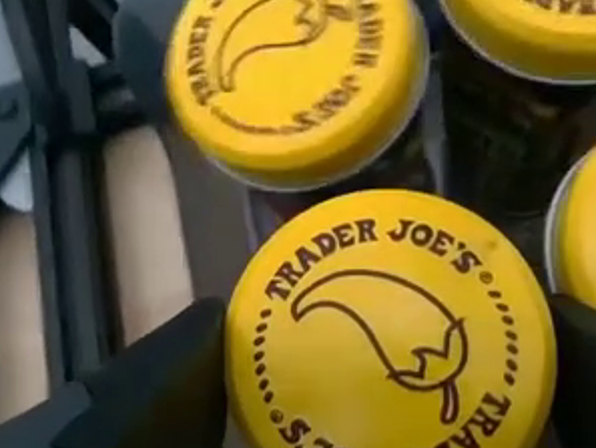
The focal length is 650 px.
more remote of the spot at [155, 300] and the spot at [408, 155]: the spot at [155, 300]
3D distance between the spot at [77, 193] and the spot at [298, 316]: 0.155 metres
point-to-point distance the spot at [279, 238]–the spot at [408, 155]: 0.042 metres
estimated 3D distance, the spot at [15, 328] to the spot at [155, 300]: 0.051 metres
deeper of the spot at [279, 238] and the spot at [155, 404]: the spot at [279, 238]
